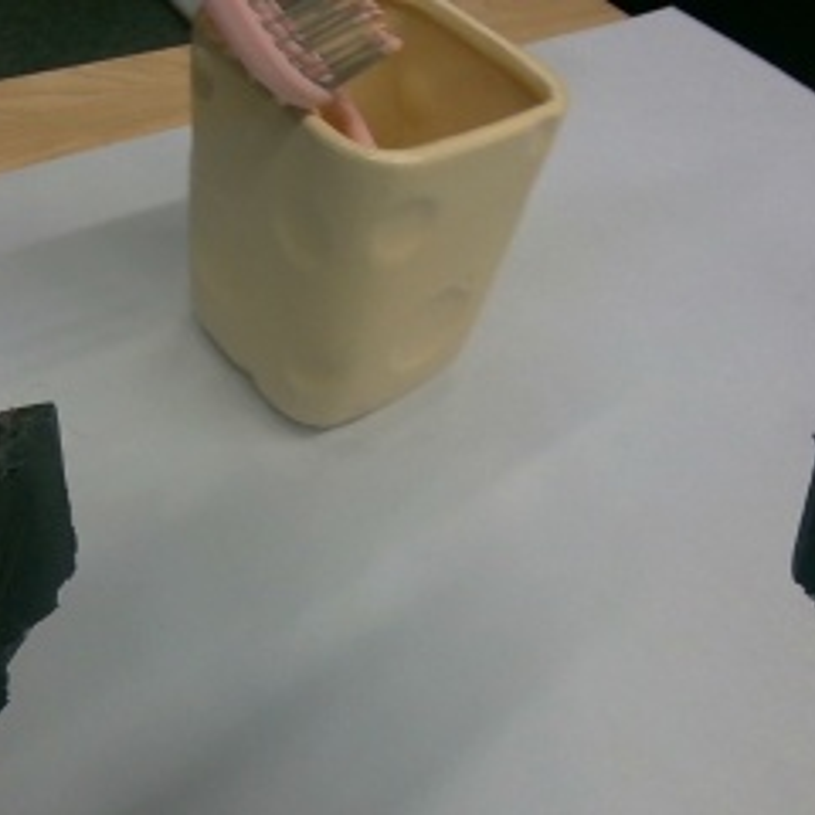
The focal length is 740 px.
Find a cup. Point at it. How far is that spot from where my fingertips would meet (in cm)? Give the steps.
Where the fingertips would meet: pixel (426, 457), depth ~ 11.4 cm
Cup: pixel (365, 256), depth ~ 18.4 cm
Ahead = object depth - fingertip depth = 18.4 - 11.4 = 7.0 cm
Right of the fingertips ~ -0.9 cm
Down from the fingertips ~ -4.5 cm
Distance = sqrt(ahead**2 + right**2 + down**2) = sqrt(7.0**2 + (-0.9)**2 + (-4.5)**2) = 8.4 cm
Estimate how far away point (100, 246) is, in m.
0.285
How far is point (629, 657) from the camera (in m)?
0.222
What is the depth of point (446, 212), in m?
0.187
